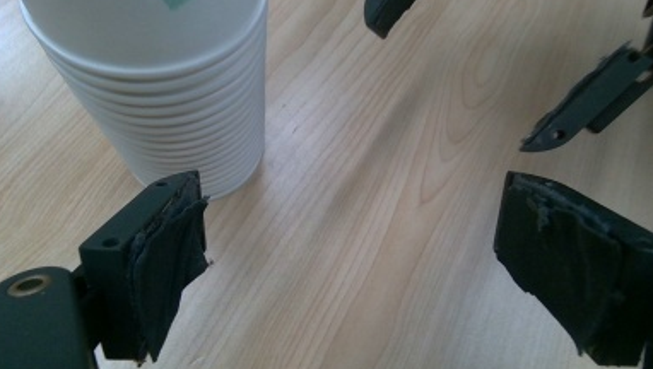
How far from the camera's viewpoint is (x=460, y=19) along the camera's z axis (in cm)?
26.9

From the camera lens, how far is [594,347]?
73 mm

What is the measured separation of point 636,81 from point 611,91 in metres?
0.011

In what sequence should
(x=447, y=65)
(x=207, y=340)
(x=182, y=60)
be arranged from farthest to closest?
(x=447, y=65), (x=207, y=340), (x=182, y=60)

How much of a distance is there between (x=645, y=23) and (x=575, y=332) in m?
0.335

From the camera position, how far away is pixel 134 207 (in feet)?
0.253

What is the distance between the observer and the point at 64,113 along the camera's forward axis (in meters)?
0.192

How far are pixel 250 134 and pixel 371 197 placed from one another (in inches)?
2.95

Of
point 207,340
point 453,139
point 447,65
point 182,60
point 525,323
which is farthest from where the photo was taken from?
point 447,65

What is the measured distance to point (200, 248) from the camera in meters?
0.094

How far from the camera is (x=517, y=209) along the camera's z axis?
93mm

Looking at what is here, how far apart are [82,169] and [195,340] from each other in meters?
0.103

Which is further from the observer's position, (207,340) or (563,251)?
(207,340)

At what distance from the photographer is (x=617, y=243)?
68 mm

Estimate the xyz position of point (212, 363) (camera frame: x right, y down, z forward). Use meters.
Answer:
(-0.049, 0.076, 0.156)

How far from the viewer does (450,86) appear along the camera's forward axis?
241mm

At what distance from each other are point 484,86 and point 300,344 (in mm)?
195

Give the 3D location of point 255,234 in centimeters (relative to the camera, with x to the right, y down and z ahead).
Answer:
(-3.5, 2.5, 18.1)

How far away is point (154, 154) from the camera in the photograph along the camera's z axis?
13.9cm

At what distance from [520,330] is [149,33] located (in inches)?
7.82

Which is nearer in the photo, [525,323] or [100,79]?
[100,79]

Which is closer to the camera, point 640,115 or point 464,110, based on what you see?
point 464,110

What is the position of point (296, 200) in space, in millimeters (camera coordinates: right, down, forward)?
(-16, 8, 193)
